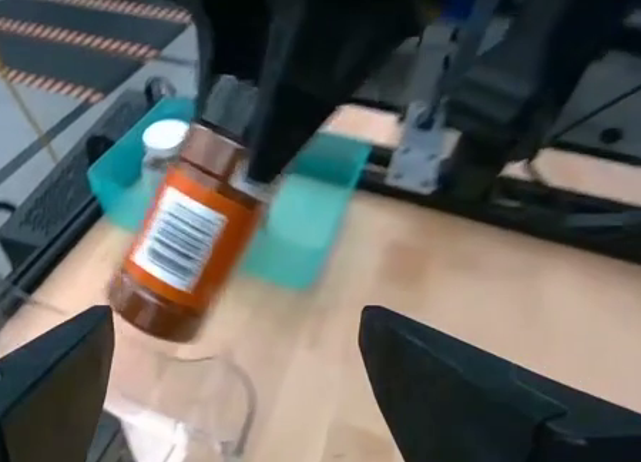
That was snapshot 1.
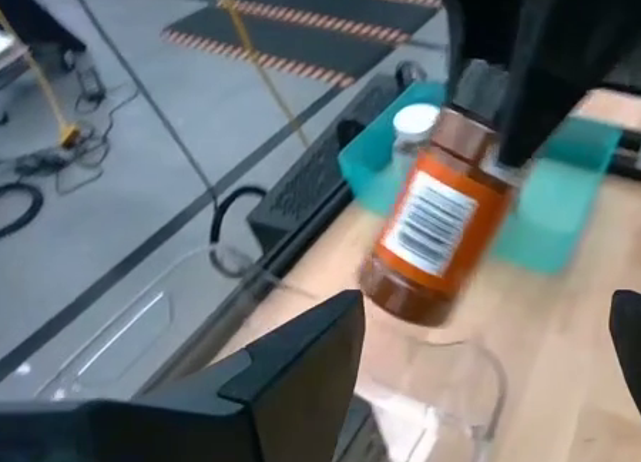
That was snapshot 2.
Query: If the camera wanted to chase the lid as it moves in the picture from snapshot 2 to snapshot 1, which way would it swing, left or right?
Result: Left
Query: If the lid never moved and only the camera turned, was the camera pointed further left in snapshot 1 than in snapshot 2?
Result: No
